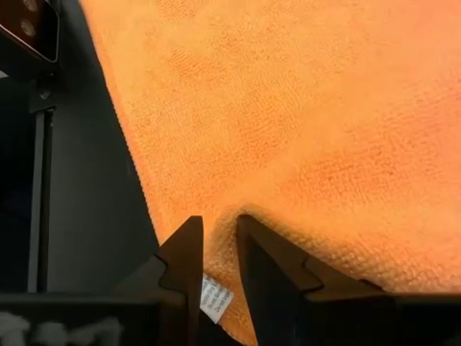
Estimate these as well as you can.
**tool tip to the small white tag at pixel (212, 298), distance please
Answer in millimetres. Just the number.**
25

